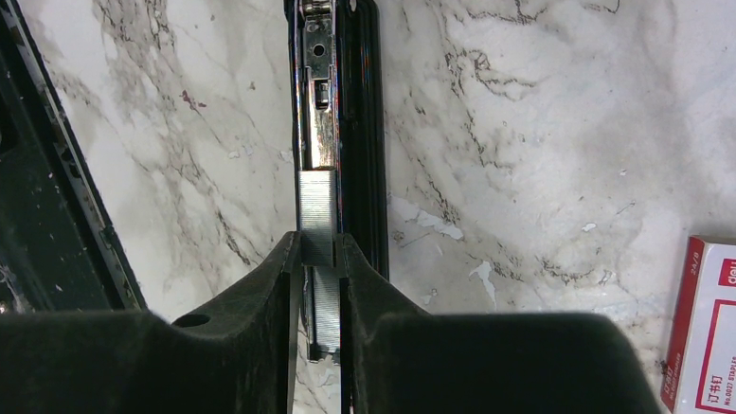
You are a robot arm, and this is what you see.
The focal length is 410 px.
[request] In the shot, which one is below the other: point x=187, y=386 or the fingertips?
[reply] point x=187, y=386
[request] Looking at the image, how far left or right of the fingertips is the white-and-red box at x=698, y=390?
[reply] right by 5.4 in
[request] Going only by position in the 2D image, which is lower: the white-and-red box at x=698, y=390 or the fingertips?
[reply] the white-and-red box at x=698, y=390
